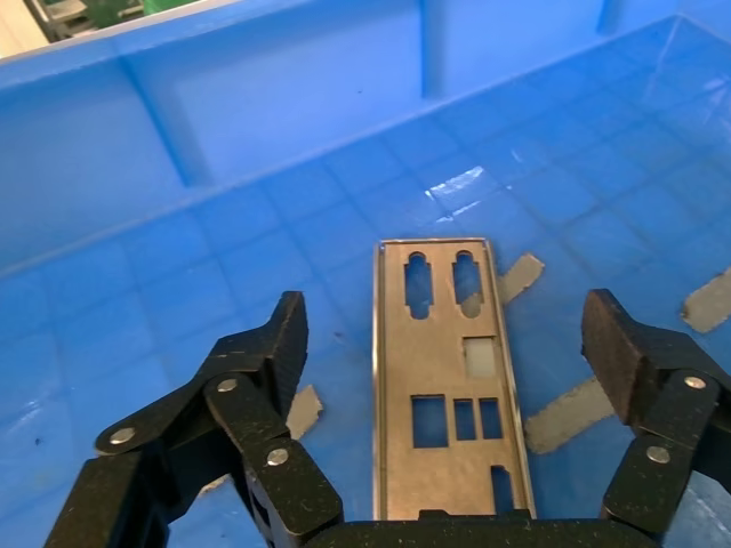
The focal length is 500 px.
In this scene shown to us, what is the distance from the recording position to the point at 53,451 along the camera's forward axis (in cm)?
22.2

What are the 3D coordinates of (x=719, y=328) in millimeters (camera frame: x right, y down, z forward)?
(171, 26, 223)

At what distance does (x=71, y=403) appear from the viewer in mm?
235

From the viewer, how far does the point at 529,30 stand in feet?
1.071

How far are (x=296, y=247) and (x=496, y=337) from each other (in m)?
0.119

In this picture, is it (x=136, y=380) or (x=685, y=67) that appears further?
(x=685, y=67)

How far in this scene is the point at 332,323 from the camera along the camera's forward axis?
24.7 centimetres

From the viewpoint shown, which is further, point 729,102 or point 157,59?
point 729,102

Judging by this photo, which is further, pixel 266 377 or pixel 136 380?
pixel 136 380

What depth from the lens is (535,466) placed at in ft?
0.649

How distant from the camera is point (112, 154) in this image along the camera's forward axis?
26.3 centimetres

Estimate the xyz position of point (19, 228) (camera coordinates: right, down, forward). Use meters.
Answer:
(-0.175, -0.023, 0.269)

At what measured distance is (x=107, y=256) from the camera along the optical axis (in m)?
0.285

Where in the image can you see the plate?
(444, 344)

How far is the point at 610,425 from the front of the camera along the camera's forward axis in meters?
0.204

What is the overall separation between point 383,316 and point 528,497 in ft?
0.336

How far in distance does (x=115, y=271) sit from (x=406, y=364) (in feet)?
0.547

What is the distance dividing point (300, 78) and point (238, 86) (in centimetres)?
3.5
